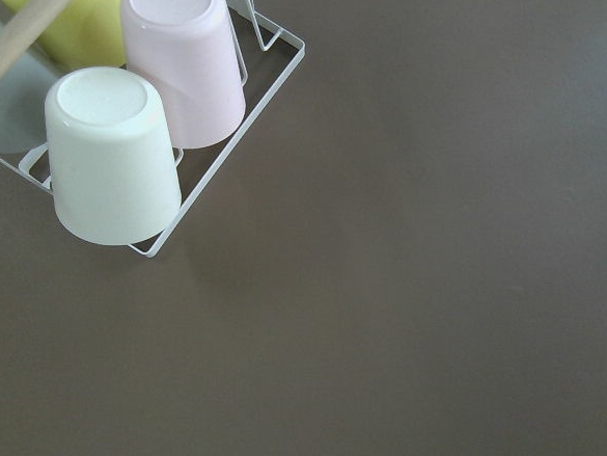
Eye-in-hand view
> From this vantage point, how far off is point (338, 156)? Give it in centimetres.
41.0
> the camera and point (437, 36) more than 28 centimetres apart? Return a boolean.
true
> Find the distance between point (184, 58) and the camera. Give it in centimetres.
26.7
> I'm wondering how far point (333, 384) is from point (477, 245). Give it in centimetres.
16.3
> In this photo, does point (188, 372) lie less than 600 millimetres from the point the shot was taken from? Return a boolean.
true
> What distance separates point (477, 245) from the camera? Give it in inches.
15.6
